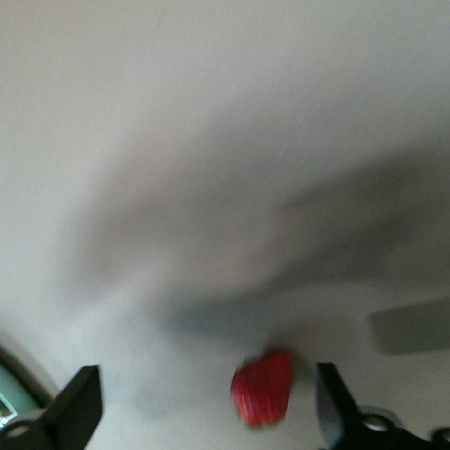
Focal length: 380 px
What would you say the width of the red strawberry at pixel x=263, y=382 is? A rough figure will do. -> 3 cm
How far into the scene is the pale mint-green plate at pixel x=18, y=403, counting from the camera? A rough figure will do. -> 37 cm
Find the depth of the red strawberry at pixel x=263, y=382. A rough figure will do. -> 17 cm
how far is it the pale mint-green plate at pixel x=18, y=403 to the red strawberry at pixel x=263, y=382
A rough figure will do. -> 32 cm
